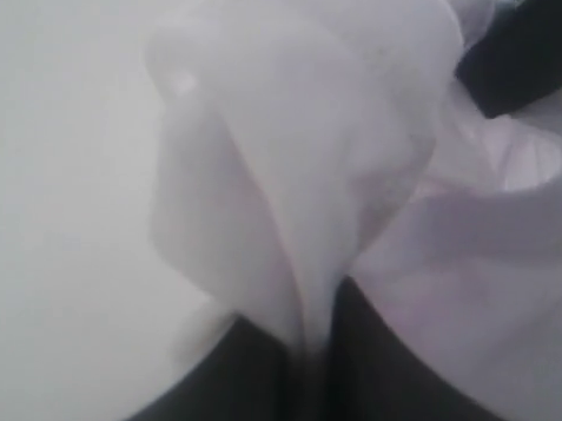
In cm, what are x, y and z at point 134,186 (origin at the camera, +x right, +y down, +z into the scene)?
(-13.4, -2.2, 53.8)

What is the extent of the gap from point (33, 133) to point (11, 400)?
0.218 meters

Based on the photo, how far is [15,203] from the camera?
47.3 centimetres

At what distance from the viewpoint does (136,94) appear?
0.529 m

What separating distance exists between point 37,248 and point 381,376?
45.8 centimetres

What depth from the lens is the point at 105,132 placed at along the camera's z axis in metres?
0.515

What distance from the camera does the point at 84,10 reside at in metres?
0.489

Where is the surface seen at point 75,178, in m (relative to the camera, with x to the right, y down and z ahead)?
(-0.174, -0.027, 0.503)

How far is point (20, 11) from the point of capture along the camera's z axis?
0.456 m

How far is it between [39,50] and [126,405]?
322 mm

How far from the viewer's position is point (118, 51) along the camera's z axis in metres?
0.514

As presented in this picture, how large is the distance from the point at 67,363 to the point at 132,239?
4.65 inches

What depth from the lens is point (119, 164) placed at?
20.77 inches

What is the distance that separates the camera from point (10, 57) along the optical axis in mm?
455

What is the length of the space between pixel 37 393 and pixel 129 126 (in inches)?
9.41

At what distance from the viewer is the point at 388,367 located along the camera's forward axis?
8.9 cm

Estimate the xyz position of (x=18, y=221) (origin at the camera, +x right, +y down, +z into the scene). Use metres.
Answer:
(-0.209, 0.008, 0.477)

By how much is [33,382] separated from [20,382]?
0.011 metres
